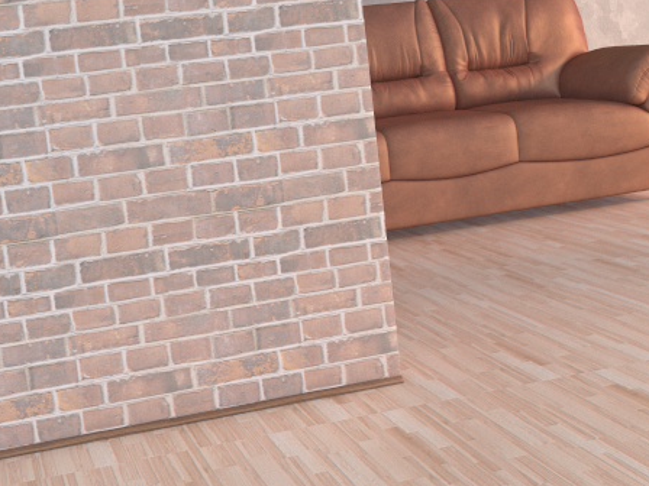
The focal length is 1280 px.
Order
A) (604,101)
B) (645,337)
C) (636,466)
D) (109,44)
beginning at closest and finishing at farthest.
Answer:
(636,466) < (109,44) < (645,337) < (604,101)

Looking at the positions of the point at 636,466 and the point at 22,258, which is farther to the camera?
the point at 22,258

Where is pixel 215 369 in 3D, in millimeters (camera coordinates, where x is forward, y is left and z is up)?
(3018, 255, -295)

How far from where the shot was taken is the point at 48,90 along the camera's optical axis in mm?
2827

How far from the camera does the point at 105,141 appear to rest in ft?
9.44

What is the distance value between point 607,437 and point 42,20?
4.90ft

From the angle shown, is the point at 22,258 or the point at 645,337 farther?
the point at 645,337

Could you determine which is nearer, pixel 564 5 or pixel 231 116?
pixel 231 116

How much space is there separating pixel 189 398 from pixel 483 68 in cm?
333

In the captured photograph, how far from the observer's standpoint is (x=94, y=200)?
9.48 ft

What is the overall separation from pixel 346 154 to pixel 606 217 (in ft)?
7.84

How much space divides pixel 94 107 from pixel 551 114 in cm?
282

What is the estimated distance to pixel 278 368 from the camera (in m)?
3.06

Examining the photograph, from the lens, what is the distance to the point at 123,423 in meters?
2.97

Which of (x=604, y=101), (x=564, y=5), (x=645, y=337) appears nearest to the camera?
(x=645, y=337)

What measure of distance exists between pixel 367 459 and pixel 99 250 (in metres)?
0.78

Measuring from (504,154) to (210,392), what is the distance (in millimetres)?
2514

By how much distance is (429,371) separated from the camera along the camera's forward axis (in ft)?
10.6

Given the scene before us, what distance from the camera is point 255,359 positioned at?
304 centimetres

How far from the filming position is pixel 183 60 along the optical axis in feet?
9.52

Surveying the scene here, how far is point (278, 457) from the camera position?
8.87 ft

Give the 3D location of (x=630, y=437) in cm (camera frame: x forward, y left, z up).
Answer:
(259, -61, -39)

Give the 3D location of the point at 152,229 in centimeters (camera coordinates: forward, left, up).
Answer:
(293, 39, 3)
